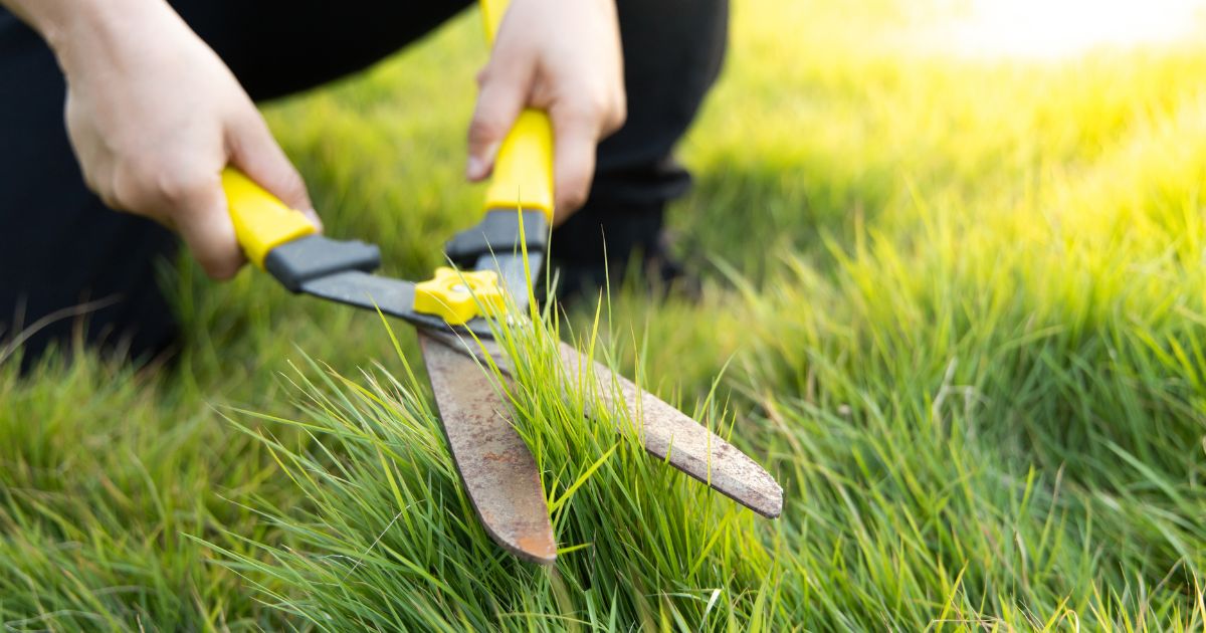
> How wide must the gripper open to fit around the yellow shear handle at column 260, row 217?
32 mm
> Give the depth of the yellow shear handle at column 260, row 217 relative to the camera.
764 mm
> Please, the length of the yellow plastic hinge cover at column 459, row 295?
44 mm
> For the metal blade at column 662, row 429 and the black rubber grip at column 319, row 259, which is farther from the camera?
The black rubber grip
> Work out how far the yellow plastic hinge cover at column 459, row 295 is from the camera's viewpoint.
687 mm
